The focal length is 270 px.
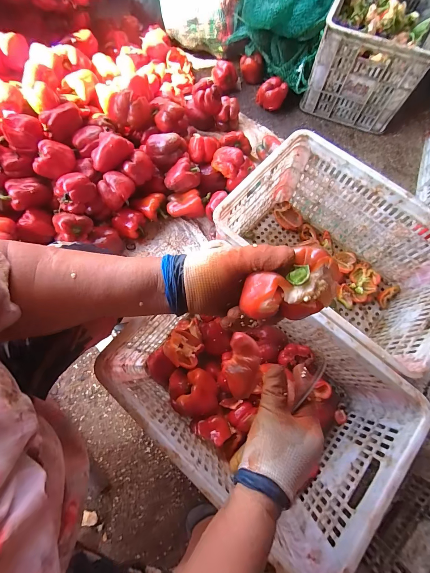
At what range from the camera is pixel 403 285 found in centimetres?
79.8

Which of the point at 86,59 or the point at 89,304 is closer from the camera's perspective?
the point at 89,304

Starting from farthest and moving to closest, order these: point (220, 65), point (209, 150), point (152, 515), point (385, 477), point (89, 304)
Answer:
point (220, 65) > point (209, 150) > point (152, 515) > point (385, 477) > point (89, 304)

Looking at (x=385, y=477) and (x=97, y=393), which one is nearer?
(x=385, y=477)

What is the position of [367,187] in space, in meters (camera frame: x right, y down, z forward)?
(0.372, -0.244, 0.643)

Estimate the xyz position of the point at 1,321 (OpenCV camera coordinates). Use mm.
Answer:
(-199, 32, 256)

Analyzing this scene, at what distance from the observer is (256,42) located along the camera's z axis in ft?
3.166

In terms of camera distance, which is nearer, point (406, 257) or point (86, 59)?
point (406, 257)

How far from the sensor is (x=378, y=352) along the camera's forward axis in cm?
50.4

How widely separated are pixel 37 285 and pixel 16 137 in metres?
0.687

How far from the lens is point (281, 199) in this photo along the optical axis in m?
0.881

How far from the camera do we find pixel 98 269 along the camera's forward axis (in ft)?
0.937

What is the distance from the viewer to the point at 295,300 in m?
0.252

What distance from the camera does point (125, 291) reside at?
28.6 cm

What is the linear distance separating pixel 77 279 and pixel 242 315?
17.7cm

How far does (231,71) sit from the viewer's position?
1.018m

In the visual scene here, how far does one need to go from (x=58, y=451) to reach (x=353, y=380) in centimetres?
59.4

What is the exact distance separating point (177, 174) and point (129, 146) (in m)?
0.153

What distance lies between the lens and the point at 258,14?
2.919ft

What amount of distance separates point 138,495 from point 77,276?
0.663 m

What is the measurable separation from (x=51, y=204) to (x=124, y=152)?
0.260 m

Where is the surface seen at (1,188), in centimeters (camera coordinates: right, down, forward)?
(-58.3, -27.1, 73.2)

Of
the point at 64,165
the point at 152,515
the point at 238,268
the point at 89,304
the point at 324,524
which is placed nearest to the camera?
the point at 238,268
